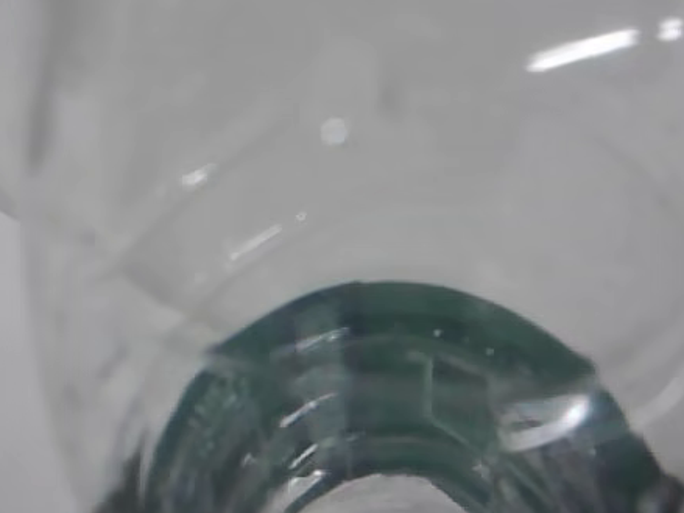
Based on this photo, what's the distance between point (137, 11) and point (13, 421)?
[A] 8 centimeters
[B] 22 centimeters
[C] 14 centimeters
=> B
Of point (3, 264) and point (13, 421), which one is farther from the camera?
[A] point (13, 421)
[B] point (3, 264)
=> B
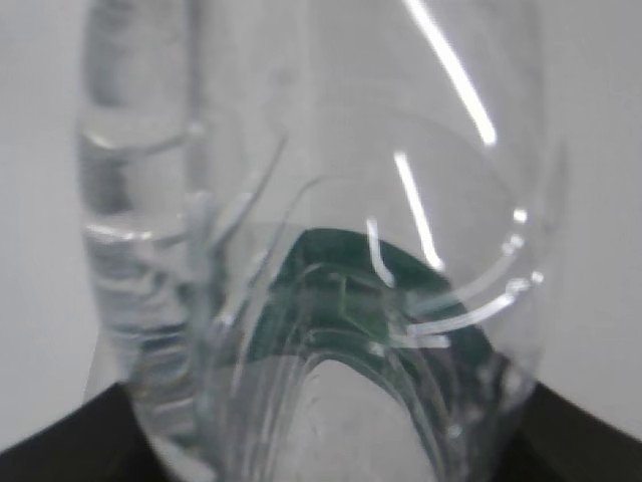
Based on this photo, what's the distance between point (48, 272) and point (111, 455)?
[A] 24 centimeters
[B] 42 centimeters
=> B
Of point (48, 272) and point (111, 455), which one is farther from the camera?
[A] point (48, 272)
[B] point (111, 455)
=> A
